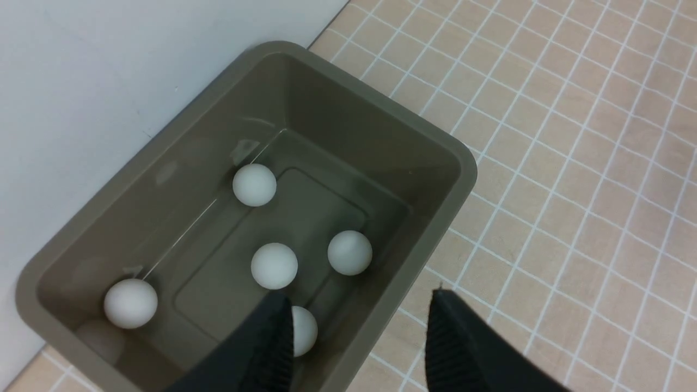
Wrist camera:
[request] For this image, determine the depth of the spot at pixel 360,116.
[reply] 44.5 centimetres.
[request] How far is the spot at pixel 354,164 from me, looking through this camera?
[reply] 49.5 centimetres.
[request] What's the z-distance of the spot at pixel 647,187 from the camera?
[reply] 51.8 centimetres.
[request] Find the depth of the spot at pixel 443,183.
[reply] 42.7 centimetres.
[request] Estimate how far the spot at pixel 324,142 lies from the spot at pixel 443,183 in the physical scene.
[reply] 13.5 centimetres.
